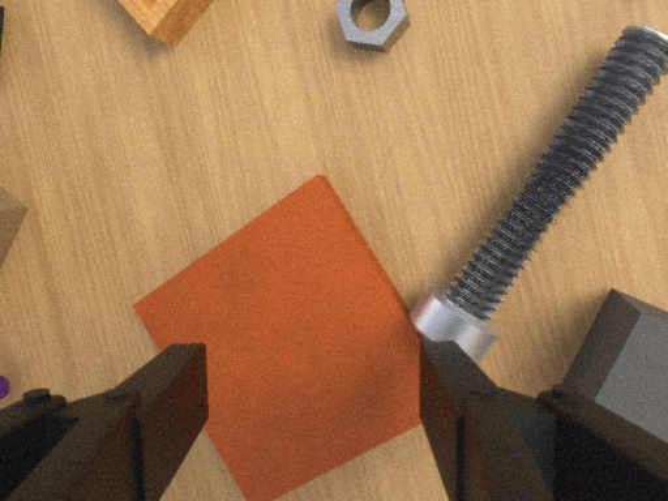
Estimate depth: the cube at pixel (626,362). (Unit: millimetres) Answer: 132 mm.
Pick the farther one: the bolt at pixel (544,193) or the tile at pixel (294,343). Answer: The tile.
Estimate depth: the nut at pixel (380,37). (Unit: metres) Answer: 0.169 m.
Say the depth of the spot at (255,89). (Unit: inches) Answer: 7.6 in.
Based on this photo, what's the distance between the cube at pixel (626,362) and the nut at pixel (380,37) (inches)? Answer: 4.4 in.
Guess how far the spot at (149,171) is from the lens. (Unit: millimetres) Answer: 207 mm.
